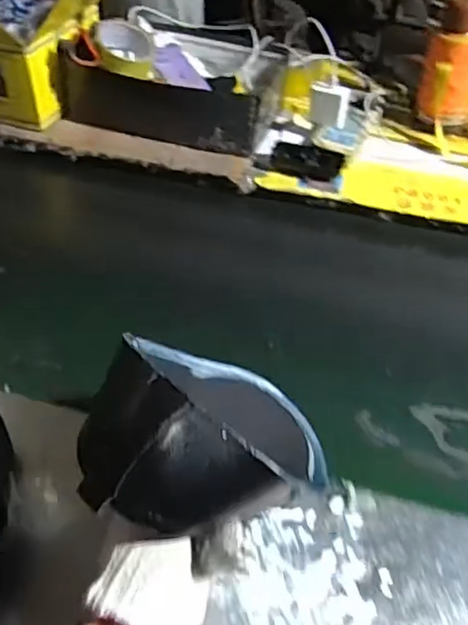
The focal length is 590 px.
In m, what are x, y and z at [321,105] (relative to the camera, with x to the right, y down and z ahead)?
(0.139, -0.328, 0.929)

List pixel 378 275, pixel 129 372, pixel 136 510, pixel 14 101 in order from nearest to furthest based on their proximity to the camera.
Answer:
pixel 136 510 → pixel 129 372 → pixel 378 275 → pixel 14 101

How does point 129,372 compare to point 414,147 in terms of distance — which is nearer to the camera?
point 129,372

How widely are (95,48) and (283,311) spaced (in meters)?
0.470

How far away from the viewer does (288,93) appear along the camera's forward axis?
103.3 cm

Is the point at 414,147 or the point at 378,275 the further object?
the point at 414,147

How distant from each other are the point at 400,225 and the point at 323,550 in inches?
19.74

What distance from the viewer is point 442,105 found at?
0.947m

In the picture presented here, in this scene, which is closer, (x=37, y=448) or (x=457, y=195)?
(x=37, y=448)

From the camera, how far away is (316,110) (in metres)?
0.938

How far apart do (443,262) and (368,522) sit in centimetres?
40.9

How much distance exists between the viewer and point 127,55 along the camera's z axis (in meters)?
0.931

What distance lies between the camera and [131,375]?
405 mm

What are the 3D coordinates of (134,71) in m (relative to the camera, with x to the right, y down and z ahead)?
(-0.152, -0.369, 0.897)

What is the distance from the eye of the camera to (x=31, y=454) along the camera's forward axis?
52.0 centimetres

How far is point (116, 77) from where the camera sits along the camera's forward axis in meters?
0.908

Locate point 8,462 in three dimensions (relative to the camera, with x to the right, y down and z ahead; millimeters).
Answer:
(-190, 126, 503)

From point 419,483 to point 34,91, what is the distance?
76.5 centimetres

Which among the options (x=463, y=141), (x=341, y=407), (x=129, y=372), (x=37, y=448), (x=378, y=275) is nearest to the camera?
(x=129, y=372)

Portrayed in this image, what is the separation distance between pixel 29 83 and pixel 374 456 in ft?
2.367

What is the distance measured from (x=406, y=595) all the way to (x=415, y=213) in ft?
1.779

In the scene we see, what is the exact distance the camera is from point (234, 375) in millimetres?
576

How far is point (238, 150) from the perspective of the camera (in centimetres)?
91.3
